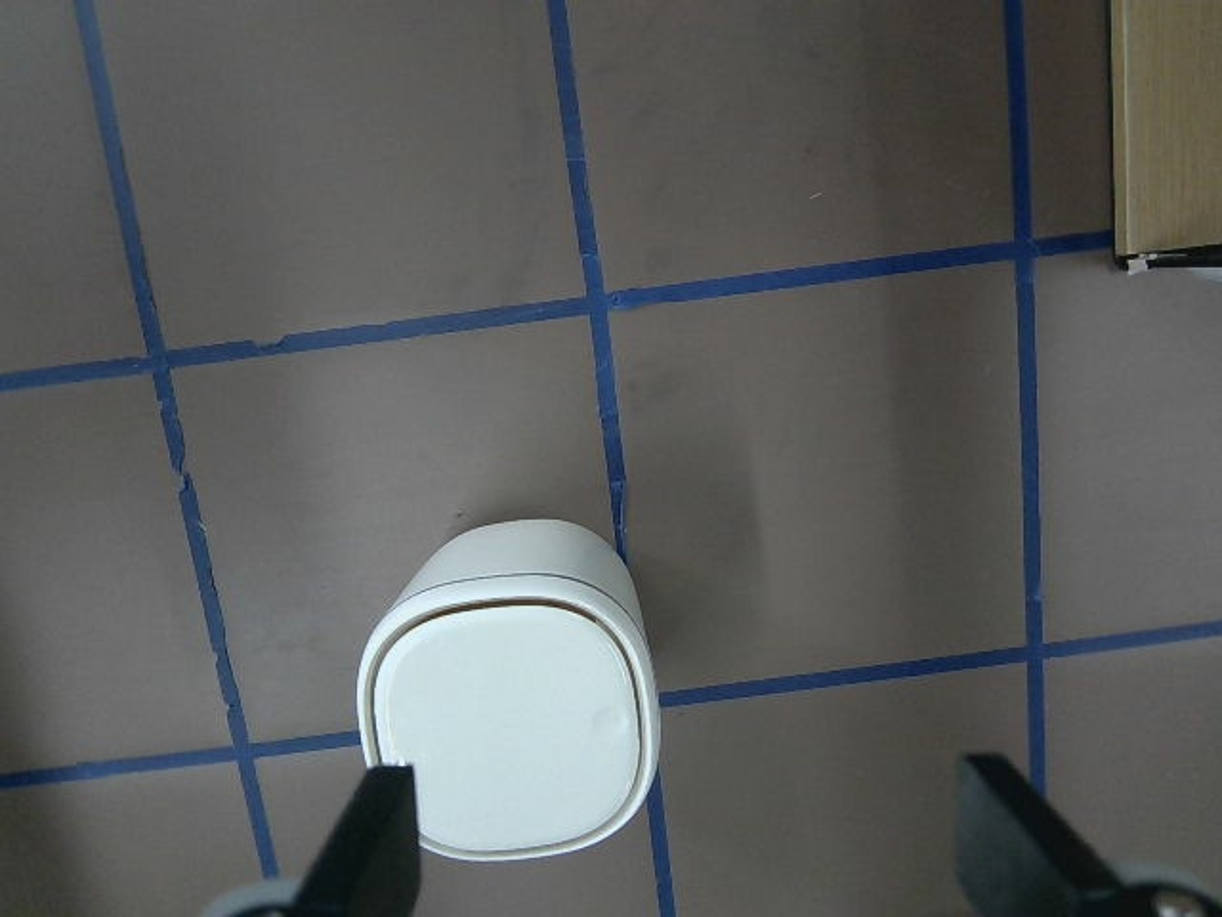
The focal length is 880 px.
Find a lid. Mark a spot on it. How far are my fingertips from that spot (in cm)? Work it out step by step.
Where the fingertips would meet: pixel (682, 784), depth ≈ 16.0 cm
Lid: pixel (506, 702), depth ≈ 38.4 cm
Ahead = object depth − fingertip depth = 38.4 − 16.0 = 22.4 cm
Right of the fingertips ≈ -6.1 cm
Down from the fingertips ≈ 4.9 cm
Straight-line distance = √(ahead² + right² + down²) = √(22.4² + (-6.1)² + 4.9²) = 23.7 cm
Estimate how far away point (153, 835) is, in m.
0.543
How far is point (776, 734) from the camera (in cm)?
53.9
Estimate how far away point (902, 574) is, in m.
0.521
